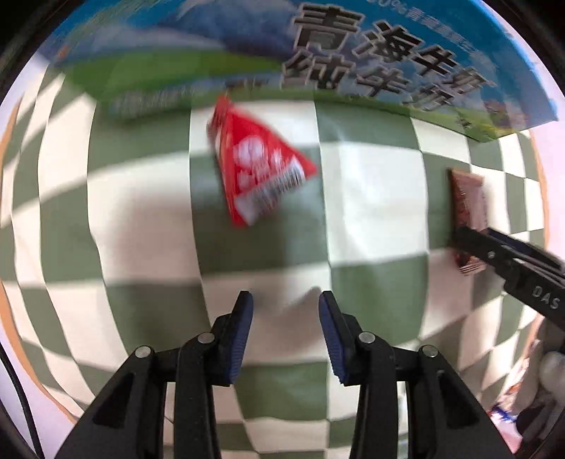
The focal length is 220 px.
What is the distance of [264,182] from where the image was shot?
103 millimetres

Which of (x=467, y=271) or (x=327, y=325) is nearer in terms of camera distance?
(x=327, y=325)

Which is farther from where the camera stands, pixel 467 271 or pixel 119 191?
pixel 467 271

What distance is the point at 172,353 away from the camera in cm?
6.6

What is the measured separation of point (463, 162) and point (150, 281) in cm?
24.3

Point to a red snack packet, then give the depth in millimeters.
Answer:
(256, 170), 101 millimeters

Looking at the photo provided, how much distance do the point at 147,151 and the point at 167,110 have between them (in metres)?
0.03

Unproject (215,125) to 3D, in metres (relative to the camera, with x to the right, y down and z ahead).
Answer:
(-0.037, -0.061, 0.102)

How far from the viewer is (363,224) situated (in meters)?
0.12

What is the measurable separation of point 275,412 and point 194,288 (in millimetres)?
117

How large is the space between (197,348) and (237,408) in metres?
0.11

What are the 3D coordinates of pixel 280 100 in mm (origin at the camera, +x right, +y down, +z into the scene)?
(-2, -81, 110)

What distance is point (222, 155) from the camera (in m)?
0.10

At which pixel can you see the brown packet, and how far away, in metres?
(466, 198), 0.118 metres

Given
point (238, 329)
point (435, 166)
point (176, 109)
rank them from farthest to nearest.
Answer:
point (435, 166), point (176, 109), point (238, 329)

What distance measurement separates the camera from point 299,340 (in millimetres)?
125

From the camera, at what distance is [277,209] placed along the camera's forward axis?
11.5 cm

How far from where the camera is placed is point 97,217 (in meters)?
0.10

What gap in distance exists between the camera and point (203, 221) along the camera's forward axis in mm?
110
